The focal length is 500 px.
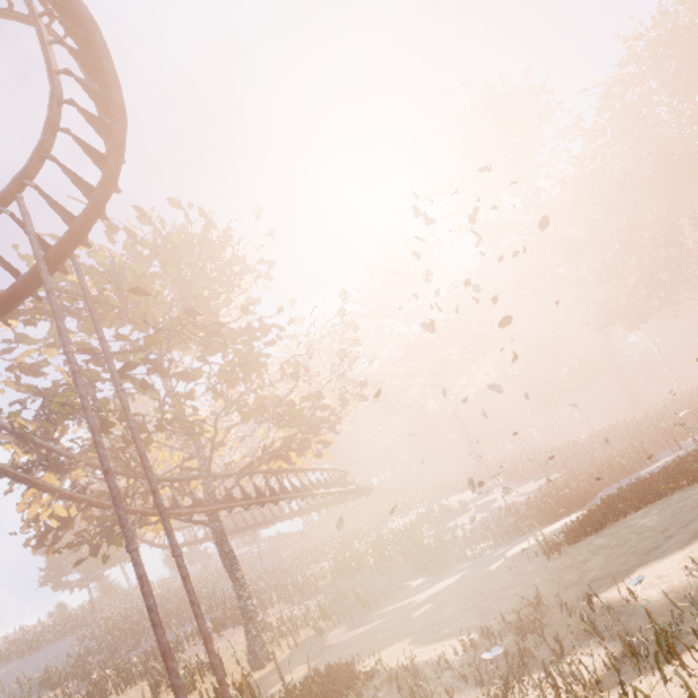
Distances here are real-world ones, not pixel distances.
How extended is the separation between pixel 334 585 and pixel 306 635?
5726 mm

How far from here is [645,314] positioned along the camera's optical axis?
44649 millimetres

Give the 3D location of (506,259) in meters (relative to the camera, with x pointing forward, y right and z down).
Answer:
(53.56, 16.85, -9.31)

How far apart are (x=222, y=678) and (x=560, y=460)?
3015cm

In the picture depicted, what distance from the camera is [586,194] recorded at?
48.3 meters

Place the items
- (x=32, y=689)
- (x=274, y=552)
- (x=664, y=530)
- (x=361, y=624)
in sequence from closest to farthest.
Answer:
1. (x=664, y=530)
2. (x=361, y=624)
3. (x=32, y=689)
4. (x=274, y=552)

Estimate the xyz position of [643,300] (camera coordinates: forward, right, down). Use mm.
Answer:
(44016, 26436, -4243)

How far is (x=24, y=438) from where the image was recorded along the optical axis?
1892 cm

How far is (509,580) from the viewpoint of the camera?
11.5m

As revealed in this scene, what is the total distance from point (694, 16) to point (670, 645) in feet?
216

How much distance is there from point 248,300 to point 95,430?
19840 millimetres

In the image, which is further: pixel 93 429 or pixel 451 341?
pixel 451 341

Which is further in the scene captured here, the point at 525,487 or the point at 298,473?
the point at 525,487

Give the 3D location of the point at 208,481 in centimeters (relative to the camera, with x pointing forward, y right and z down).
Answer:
(2191, -603, 584)

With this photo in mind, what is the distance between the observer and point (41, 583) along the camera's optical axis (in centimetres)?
5211

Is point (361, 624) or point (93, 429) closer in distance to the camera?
point (93, 429)

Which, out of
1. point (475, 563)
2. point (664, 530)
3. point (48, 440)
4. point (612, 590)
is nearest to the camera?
point (612, 590)

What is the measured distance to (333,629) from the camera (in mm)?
19415

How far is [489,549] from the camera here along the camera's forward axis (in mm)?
22342

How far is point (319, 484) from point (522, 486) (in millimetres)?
15382

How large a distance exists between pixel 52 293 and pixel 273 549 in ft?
193

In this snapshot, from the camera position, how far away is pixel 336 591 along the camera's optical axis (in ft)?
84.2

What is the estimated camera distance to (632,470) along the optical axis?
24.2 meters
